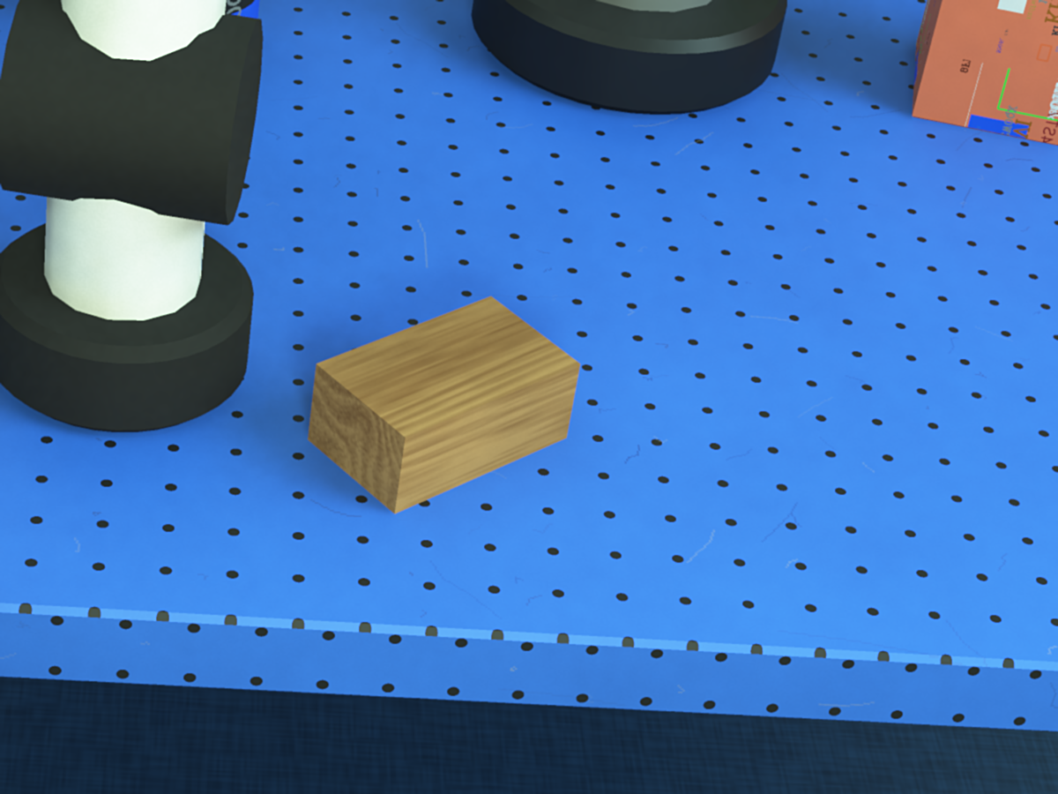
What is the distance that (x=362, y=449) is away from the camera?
32.67 inches

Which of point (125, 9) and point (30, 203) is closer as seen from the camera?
point (125, 9)

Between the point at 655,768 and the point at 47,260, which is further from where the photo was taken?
the point at 655,768

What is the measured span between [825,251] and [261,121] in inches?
8.94

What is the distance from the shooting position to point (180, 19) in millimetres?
782

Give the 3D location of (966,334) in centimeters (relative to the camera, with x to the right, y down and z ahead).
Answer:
(16.4, -2.3, 95.9)

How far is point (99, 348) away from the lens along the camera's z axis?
32.30 inches

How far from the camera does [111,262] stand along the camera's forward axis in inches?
32.23

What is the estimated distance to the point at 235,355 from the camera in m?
0.851

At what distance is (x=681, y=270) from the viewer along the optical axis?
968mm

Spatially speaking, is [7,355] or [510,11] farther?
[510,11]

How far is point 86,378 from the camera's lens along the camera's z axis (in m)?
0.824

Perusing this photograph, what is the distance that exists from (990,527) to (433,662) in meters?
0.203

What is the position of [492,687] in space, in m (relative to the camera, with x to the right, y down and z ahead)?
(-0.011, 0.091, 0.801)

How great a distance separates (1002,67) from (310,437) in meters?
0.378

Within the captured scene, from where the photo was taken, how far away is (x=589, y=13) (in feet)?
3.438

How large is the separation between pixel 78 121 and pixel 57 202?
43 mm
